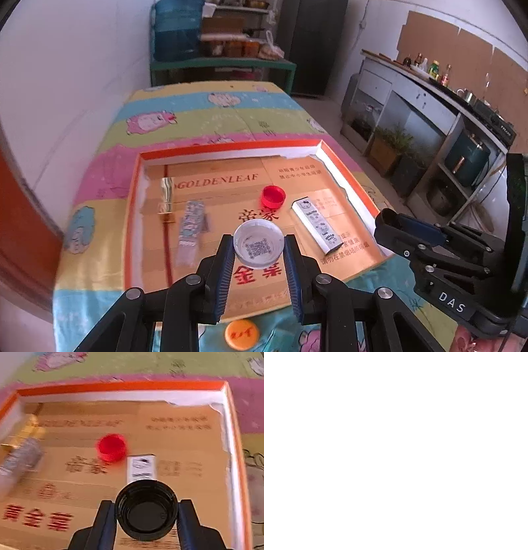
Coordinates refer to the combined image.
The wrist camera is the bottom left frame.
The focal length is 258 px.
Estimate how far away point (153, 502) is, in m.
0.130
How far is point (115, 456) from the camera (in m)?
0.255
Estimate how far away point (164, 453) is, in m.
0.262
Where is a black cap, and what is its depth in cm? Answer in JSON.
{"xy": [148, 510], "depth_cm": 12.8}
